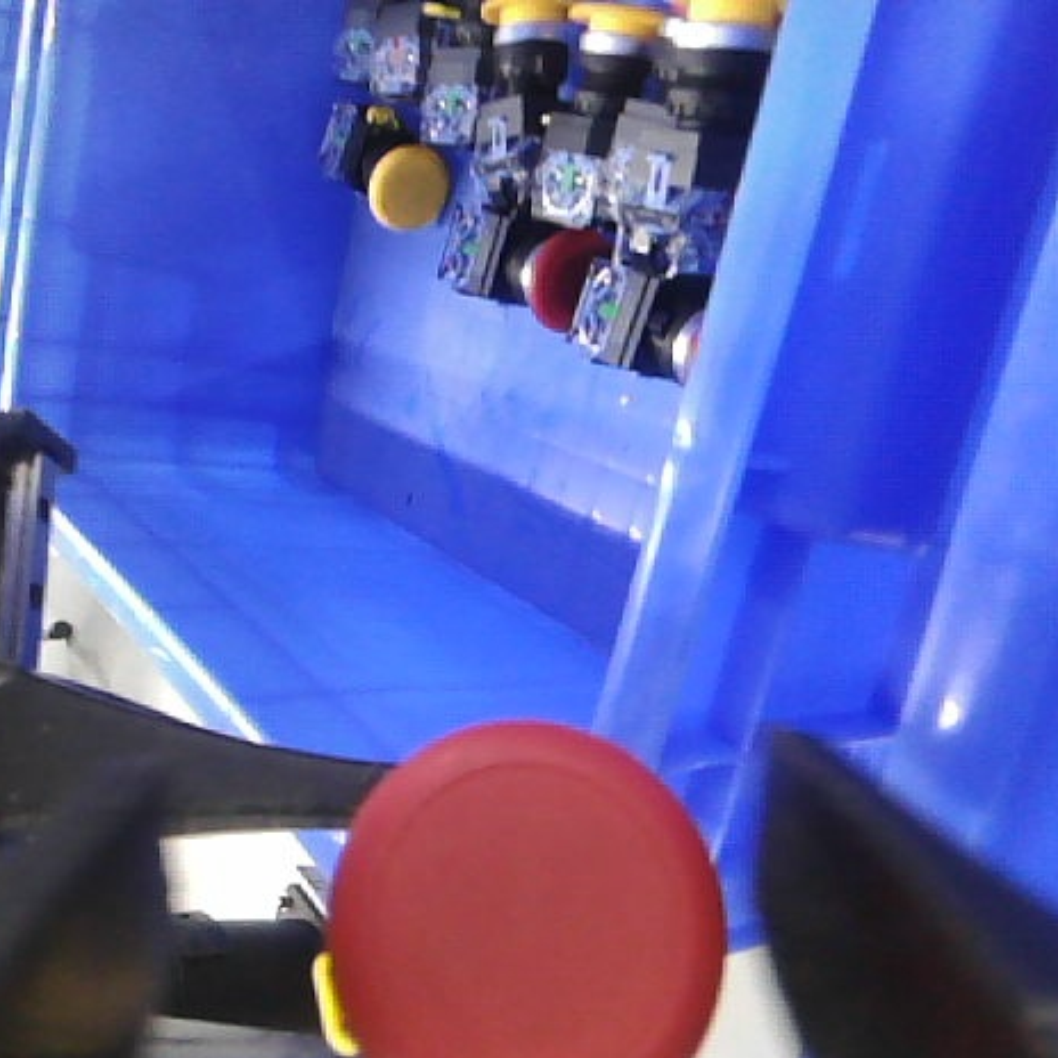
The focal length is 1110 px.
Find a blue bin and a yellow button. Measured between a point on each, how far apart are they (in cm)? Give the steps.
Blue bin: at (386, 523), depth ~ 54.7 cm
Yellow button: at (411, 176), depth ~ 50.5 cm
Difference in the image plane ~ 15.7 cm
Depth difference = 54.7 - 50.5 = 4.2 cm
Total distance = sqrt(difference in the image plane**2 + depth difference**2) = sqrt(15.7**2 + 4.2**2) = 16.3 cm
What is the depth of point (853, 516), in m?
0.189
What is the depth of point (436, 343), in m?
0.528
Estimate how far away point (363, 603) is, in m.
0.443
